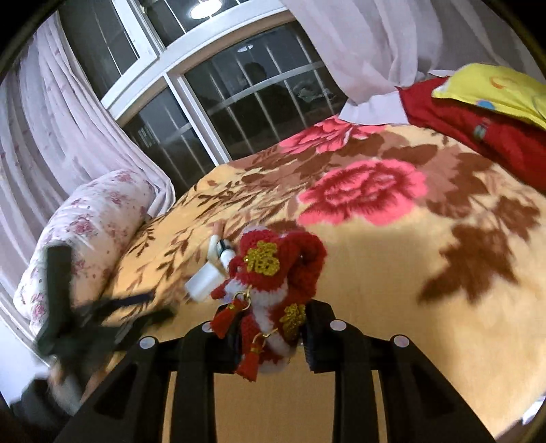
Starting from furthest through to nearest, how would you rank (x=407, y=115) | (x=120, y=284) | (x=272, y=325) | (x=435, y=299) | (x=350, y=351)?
(x=120, y=284) → (x=407, y=115) → (x=435, y=299) → (x=272, y=325) → (x=350, y=351)

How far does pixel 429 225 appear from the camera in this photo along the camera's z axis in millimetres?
189

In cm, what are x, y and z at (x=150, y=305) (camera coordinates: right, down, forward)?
(-21.5, 12.0, 30.2)

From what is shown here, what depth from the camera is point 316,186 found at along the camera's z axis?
0.347 m

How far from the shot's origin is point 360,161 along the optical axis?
35.1 cm

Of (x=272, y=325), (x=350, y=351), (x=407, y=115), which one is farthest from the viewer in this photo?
(x=407, y=115)

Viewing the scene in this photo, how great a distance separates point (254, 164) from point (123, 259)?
48.4 centimetres

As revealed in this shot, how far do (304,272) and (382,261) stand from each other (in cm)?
12.3

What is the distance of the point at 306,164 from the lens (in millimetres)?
446

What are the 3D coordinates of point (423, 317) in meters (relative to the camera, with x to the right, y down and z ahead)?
(0.100, 0.055, 0.108)

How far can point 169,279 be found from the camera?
339 millimetres

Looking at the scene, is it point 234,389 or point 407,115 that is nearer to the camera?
point 234,389

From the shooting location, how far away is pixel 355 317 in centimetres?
14.3

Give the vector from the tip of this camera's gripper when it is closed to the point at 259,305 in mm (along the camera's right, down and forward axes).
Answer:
(-8, -7, -43)

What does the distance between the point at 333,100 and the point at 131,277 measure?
813mm

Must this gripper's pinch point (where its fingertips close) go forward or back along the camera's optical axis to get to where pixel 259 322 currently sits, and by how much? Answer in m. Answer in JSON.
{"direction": "back", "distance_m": 0.043}

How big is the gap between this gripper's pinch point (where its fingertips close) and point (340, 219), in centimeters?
17.1

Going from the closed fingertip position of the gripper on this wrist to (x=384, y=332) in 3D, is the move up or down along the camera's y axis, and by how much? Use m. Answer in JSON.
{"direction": "down", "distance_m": 0.029}

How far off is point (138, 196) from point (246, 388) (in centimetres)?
72.9

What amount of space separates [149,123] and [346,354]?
0.939 metres

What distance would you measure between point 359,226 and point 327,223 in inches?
1.76

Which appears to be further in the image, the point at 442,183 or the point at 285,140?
the point at 285,140

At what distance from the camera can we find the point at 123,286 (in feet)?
1.310

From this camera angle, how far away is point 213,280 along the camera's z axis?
0.894 feet

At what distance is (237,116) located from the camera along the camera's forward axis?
25.82 inches

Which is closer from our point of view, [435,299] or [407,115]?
[435,299]

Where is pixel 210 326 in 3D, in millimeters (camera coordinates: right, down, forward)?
(-27, 38, 79)
